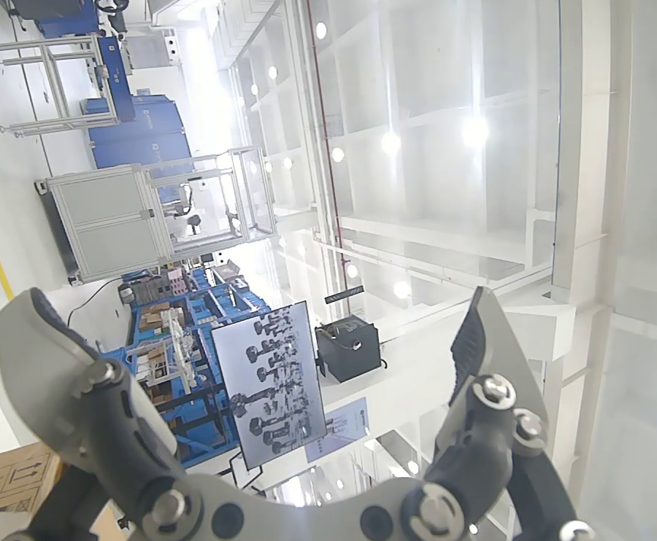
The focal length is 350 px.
Query: Work out how far the spot at pixel (267, 416) is from the spot at pixel (618, 448). (in feet) Number only.
Result: 16.1
Query: Work out how far the spot at pixel (46, 146) is from the spot at pixel (19, 217). (in feet) Number only.
Result: 4.6
Query: Work out how far the spot at pixel (653, 430) is from the spot at pixel (49, 33). (in feet) Number only.
Result: 26.2
Query: For this photo, is the spot at pixel (626, 90) or the spot at pixel (618, 448) closer to the camera?
Result: spot at pixel (626, 90)
Query: Give me the range from the camera to the spot at pixel (49, 33). (in feet) Number only.
Result: 10.7
